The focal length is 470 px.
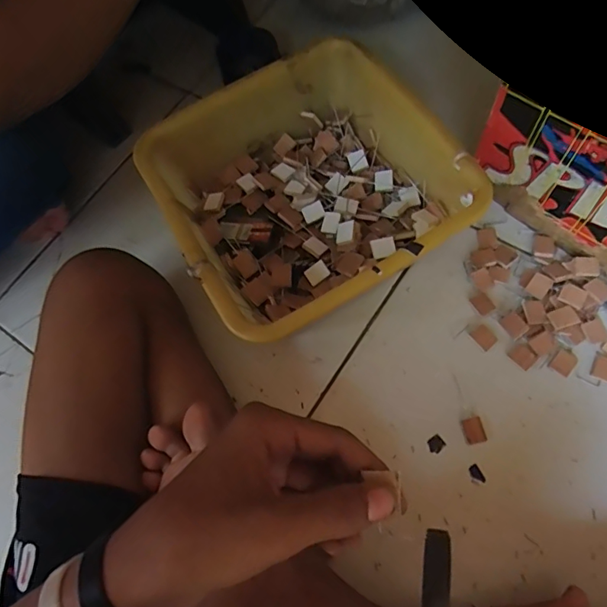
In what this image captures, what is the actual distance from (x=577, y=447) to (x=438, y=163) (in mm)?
300

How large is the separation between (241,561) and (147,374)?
0.24 meters

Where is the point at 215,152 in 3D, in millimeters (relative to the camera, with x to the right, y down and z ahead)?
(-98, -166, 515)

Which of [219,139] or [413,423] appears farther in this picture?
[219,139]

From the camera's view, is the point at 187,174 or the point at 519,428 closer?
the point at 519,428

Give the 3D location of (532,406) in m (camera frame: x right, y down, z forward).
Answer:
(0.224, 0.100, 0.455)

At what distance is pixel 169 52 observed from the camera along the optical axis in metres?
0.68

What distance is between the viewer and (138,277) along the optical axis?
0.43m

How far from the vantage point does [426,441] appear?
0.45 m

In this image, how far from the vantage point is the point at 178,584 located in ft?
0.65

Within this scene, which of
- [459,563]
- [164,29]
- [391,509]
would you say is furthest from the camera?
[164,29]

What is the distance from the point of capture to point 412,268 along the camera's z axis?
1.716ft

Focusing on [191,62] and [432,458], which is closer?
[432,458]

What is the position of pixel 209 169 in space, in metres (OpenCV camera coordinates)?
(-0.105, -0.151, 0.523)

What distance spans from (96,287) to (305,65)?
319mm

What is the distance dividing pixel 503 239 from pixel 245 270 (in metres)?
0.29

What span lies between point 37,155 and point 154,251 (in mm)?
172

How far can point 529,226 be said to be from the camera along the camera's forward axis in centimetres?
52.1

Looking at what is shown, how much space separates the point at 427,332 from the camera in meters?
0.49

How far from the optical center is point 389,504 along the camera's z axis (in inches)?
8.87

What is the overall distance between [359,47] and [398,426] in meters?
0.40

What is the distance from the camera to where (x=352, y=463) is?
24.2 cm

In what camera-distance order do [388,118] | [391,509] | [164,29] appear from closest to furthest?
1. [391,509]
2. [388,118]
3. [164,29]
